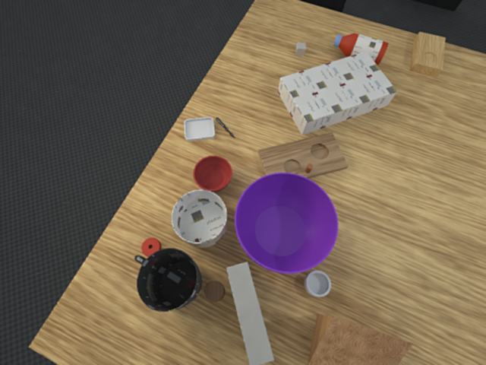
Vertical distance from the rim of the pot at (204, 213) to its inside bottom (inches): 2.2
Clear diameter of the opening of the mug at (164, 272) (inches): 3.6
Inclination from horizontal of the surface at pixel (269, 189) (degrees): 63
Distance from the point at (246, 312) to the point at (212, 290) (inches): 3.6
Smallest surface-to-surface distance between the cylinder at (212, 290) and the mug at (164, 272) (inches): 0.3
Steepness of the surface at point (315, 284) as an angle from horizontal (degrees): 0
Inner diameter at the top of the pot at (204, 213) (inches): 4.1
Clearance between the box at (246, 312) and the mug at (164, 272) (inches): 1.8
